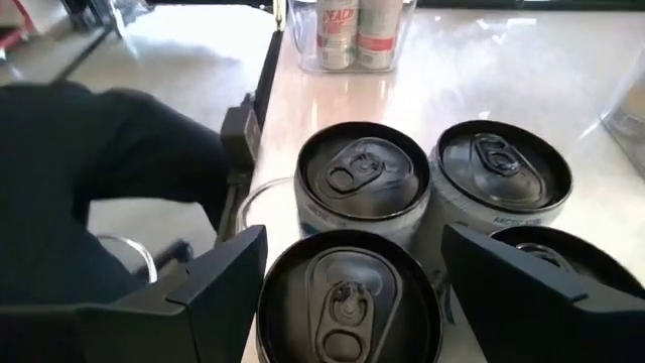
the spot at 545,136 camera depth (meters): 0.37
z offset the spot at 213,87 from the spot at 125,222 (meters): 0.54
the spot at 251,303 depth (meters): 0.09
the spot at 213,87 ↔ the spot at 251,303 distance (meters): 1.76
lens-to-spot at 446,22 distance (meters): 0.54
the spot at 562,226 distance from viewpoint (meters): 0.29
